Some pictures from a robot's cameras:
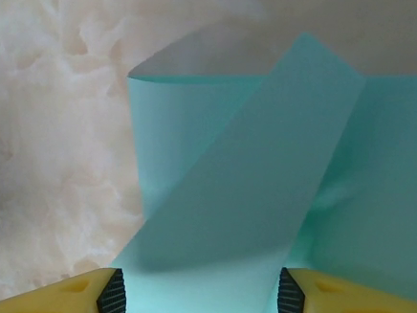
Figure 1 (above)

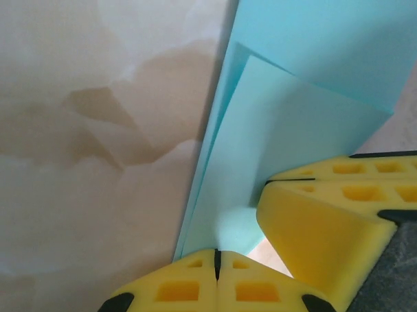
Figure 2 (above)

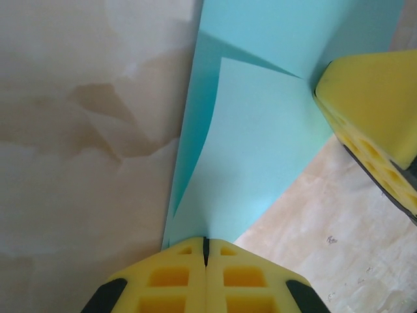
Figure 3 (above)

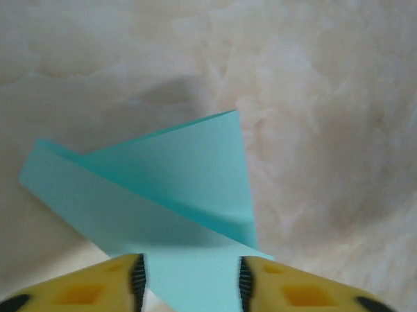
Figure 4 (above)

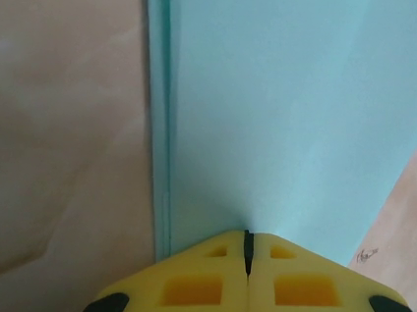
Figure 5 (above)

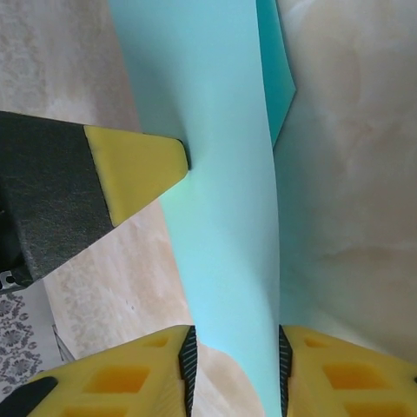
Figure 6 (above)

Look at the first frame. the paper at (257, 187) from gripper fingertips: 2.8 centimeters
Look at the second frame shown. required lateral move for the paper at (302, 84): right
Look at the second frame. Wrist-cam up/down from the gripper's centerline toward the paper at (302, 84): up
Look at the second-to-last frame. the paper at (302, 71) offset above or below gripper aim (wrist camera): 4.1 centimeters up
